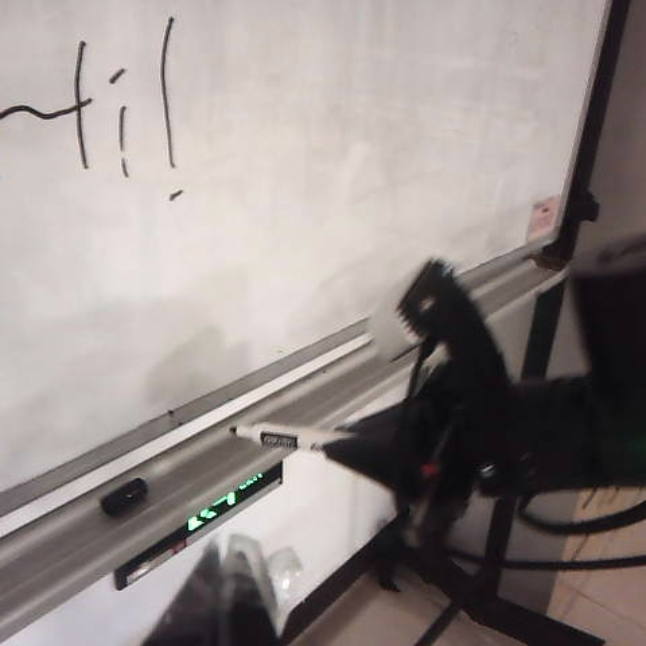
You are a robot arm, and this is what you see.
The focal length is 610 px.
From the end effector fingertips to the marker located at 276,436 it is 12.2 inches.
